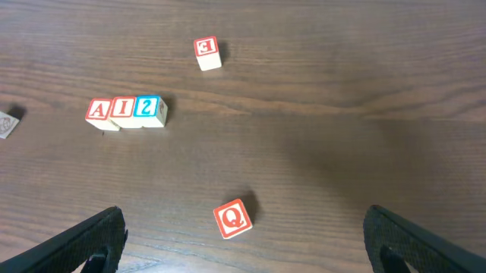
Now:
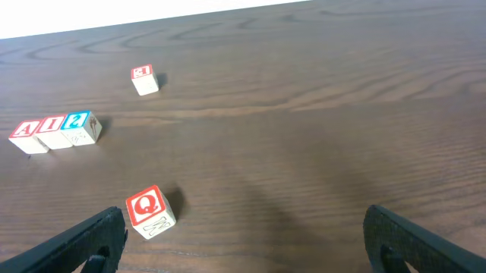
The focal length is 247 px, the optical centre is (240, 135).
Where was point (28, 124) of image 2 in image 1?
[99, 104]
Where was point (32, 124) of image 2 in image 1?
[103, 104]
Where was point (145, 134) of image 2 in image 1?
[213, 124]
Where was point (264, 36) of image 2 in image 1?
[341, 0]
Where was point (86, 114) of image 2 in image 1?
[156, 100]
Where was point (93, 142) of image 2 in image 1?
[161, 125]
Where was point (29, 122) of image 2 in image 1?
[99, 101]
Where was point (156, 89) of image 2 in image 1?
[219, 65]
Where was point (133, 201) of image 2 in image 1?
[220, 212]
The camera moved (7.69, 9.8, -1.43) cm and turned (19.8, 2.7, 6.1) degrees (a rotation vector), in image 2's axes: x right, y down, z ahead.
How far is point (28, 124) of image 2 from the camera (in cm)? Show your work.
Match in image 1: (99, 104)
Lens distortion: small
Corrected for the turn = (99, 104) rotated by (-19.8, -2.7, -6.1) degrees = (81, 208)
Shift in y = 208 - 124 = 84 px
Pixels from centre = 208 - 135 = 73 px
Depth = (focal length × move down - pixels from centre × move ahead) / shift = (247 × 9.8 - 73 × (-1.43)) / 84 = (2420.6 - (-104.39)) / 84 = 2524.99 / 84 = 30.1 cm
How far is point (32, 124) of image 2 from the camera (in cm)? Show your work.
Match in image 1: (103, 104)
Lens distortion: small
Corrected for the turn = (103, 104) rotated by (-19.8, -2.7, -6.1) degrees = (85, 207)
Shift in y = 207 - 124 = 83 px
Pixels from centre = 207 - 135 = 72 px
Depth = (focal length × move down - pixels from centre × move ahead) / shift = (247 × 9.8 - 72 × (-1.43)) / 83 = (2420.6 - (-102.96)) / 83 = 2523.56 / 83 = 30.4 cm
